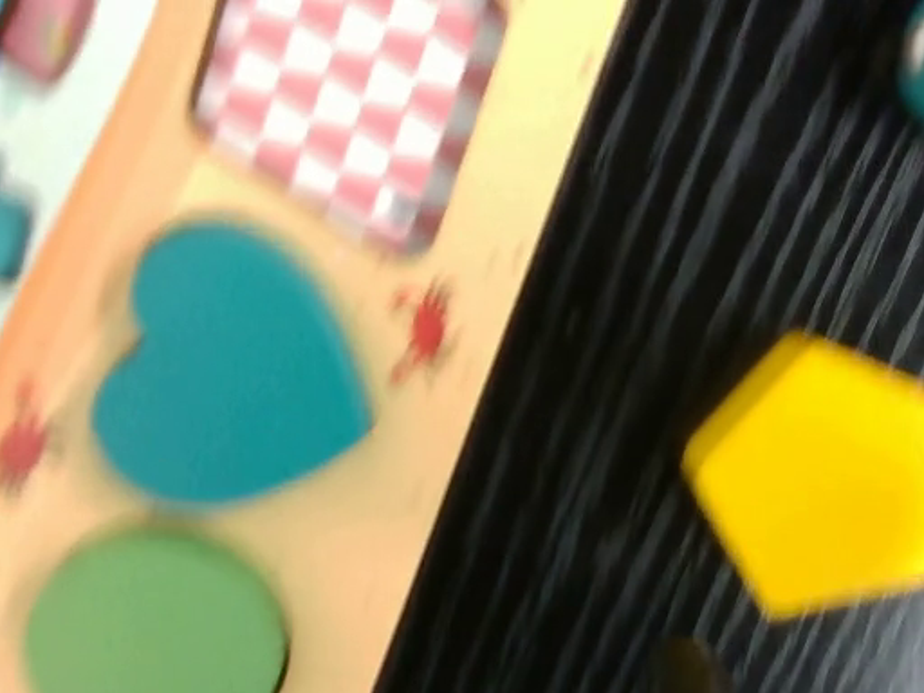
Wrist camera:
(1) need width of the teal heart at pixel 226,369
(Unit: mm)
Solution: 35 mm.
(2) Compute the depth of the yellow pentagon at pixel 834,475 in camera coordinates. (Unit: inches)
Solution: 5.6 in.
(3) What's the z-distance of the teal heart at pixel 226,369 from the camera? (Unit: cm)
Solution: 14.3 cm.
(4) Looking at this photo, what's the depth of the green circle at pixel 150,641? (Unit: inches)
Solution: 6.0 in.
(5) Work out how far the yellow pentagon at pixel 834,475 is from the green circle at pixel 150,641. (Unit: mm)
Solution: 96 mm.
